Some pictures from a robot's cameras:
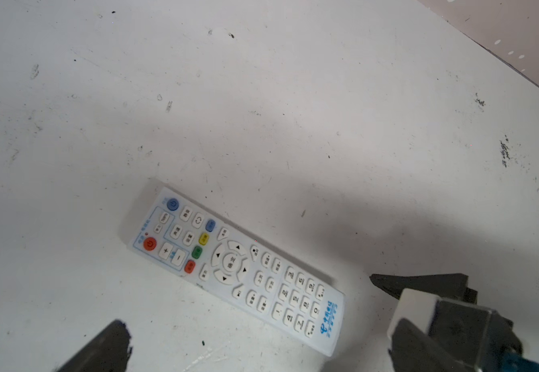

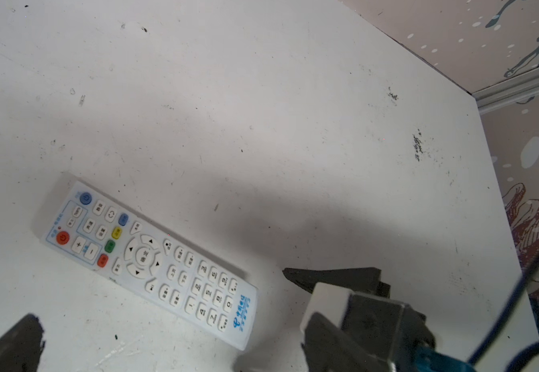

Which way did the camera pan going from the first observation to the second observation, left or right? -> right
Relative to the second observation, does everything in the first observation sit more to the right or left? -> right
